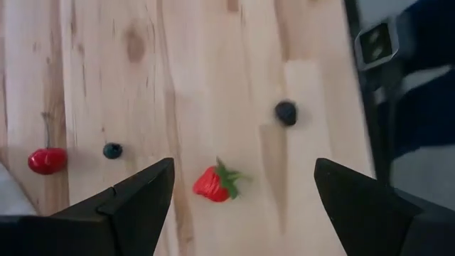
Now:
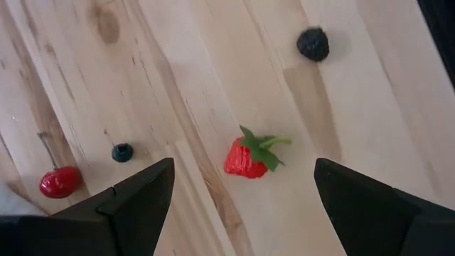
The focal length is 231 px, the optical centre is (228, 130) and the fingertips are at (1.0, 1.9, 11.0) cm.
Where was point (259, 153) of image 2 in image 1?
[226, 182]
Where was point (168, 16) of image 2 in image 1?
[185, 58]
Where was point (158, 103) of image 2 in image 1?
[155, 120]
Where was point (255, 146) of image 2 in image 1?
[224, 176]
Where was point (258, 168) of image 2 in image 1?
[222, 194]
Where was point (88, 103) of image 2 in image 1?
[97, 102]
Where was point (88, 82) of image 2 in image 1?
[103, 86]
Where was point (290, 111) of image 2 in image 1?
[256, 156]
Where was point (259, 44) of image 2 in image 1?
[247, 100]
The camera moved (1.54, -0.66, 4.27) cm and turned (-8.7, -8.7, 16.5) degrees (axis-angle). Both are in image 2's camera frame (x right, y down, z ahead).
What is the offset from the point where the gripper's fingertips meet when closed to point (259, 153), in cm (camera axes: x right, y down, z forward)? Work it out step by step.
Same point in image 1: (226, 182)
Lens distortion: small, but the shift is too small to rely on once the turn is undone
Depth by eye ≈ 16.4 cm
Right of the camera = (x - centre x) × depth / focal length = (259 - 228) × 16.4 / 231 = 2.2 cm
Down from the camera = (y - centre y) × depth / focal length = (153 - 130) × 16.4 / 231 = 1.6 cm
Offset = (right, down, depth) - fingertips = (2.2, 1.6, 16.4) - (1.0, 1.9, 11.0) = (1.2, -0.3, 5.4) cm
Between the fingers? no
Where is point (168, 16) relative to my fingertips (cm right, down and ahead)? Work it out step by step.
Same point in image 1: (185, 58)
Lens distortion: small
Without the rotation = (185, 58) rotated by (8.7, 8.7, -16.5) degrees = (194, 31)
Parallax in x = 194 - 168 = 26 px
Pixels from centre = 194 - 228 = -34 px
Depth = (focal length × move right - pixels from centre × move ahead) / parallax = (231 × 1.54 - (-34) × 4.27) / 26 = (355.74 - (-145.18)) / 26 = 500.92 / 26 = 19.3 cm
Right of the camera = (x - centre x) × depth / focal length = (168 - 228) × 19.3 / 231 = -5.0 cm
Down from the camera = (y - centre y) × depth / focal length = (16 - 130) × 19.3 / 231 = -9.5 cm
Offset = (right, down, depth) - fingertips = (-5.0, -9.5, 19.3) - (1.0, 1.9, 11.0) = (-6.0, -11.4, 8.3) cm
Between the fingers? no
